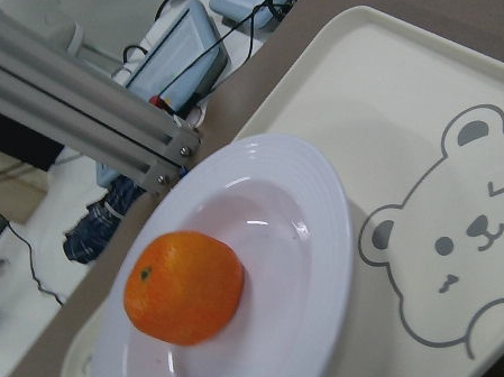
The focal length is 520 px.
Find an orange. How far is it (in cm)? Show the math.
Position in the image: (184, 284)
Edges: (159, 339), (210, 236)
Size in the image = √((210 - 159)² + (339 - 236)²) = 115 px
Real size ≈ 6.7 cm
Distance = focal length × real size / size in the image = 520 × 6.7 / 115 = 30.3 cm
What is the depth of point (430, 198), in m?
0.265
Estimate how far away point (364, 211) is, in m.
0.293
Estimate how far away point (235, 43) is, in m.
0.775
